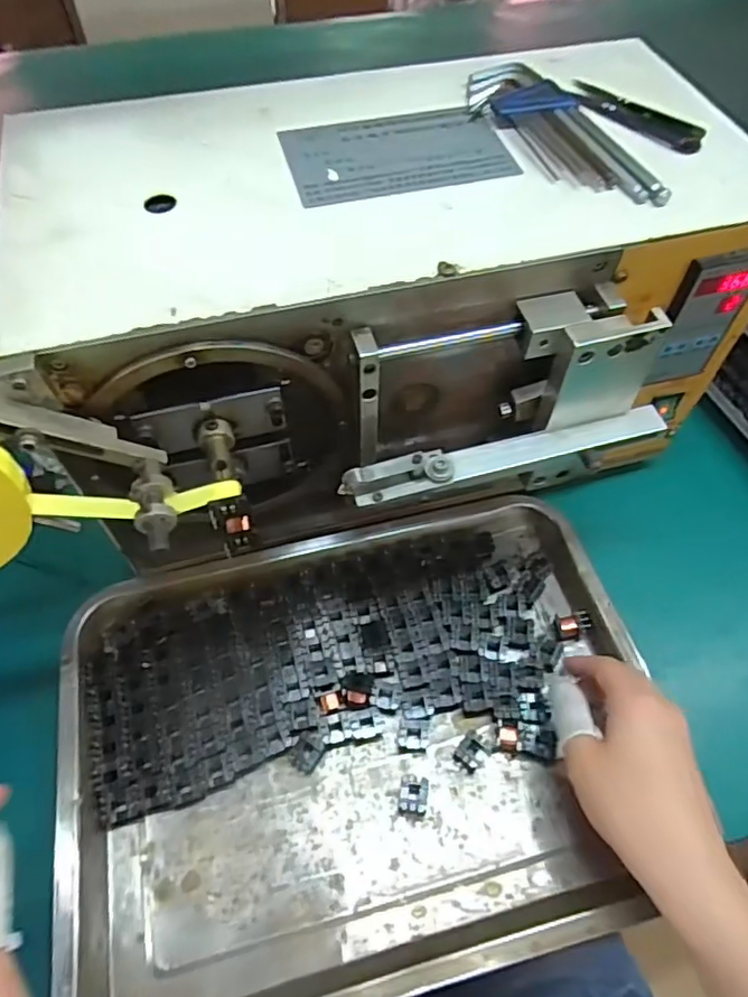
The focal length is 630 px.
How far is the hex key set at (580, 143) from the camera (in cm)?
37.5
